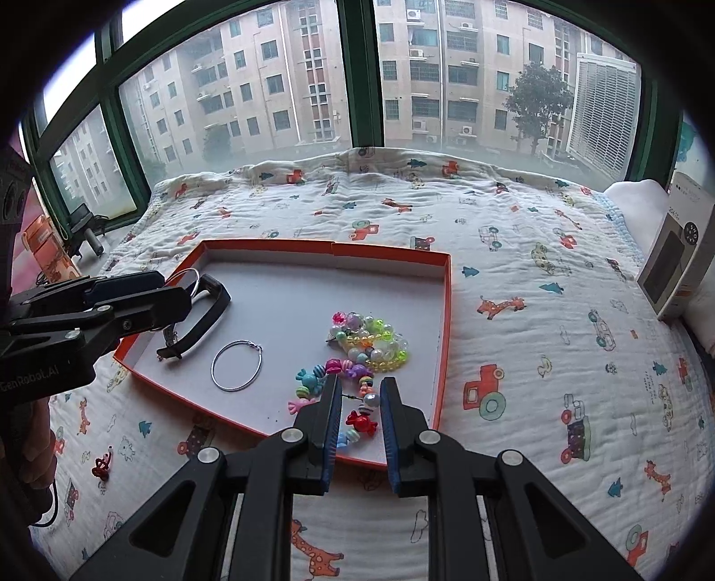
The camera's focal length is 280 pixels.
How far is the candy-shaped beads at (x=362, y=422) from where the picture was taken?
In camera coordinates, the candy-shaped beads at (x=362, y=422) has a depth of 165 millimetres.
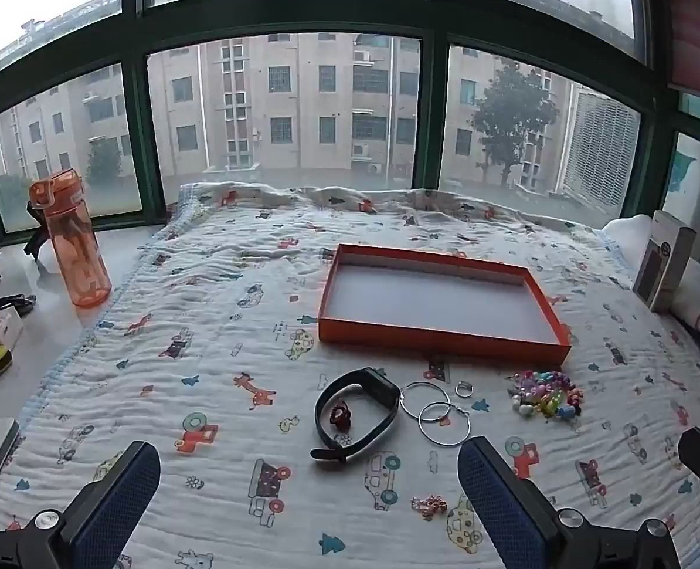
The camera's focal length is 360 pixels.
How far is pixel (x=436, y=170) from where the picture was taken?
In camera coordinates, pixel (x=436, y=170) has a depth of 723 millimetres.
